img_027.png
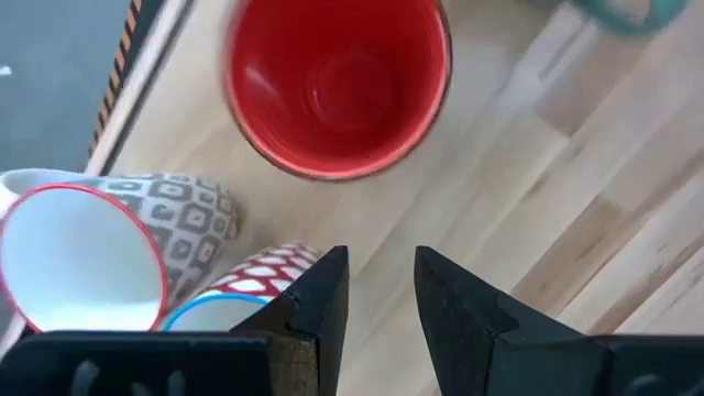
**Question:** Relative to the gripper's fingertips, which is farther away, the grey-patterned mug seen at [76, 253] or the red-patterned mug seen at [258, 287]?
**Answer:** The grey-patterned mug.

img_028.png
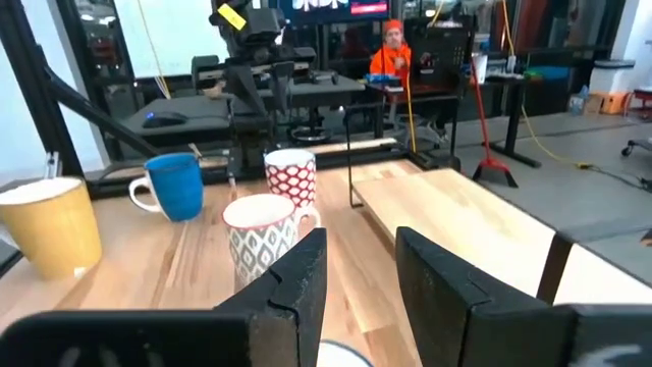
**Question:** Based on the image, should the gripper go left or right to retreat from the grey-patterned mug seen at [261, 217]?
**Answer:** Right.

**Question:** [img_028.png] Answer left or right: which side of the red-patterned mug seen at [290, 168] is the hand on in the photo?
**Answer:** Right.

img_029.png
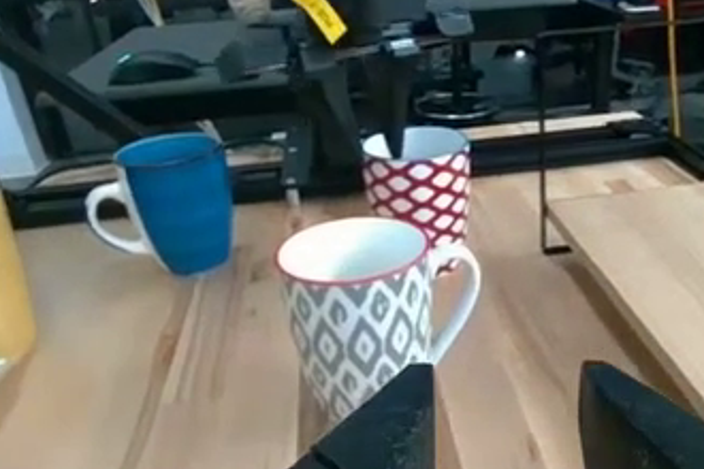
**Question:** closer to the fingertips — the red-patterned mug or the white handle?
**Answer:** The white handle.

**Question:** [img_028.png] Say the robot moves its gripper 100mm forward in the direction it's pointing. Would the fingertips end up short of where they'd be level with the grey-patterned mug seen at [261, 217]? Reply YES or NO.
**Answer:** YES.

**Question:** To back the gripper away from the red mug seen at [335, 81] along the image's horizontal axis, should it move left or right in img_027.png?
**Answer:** Right.

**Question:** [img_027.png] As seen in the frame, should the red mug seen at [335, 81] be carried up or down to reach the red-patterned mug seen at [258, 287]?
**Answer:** Down.

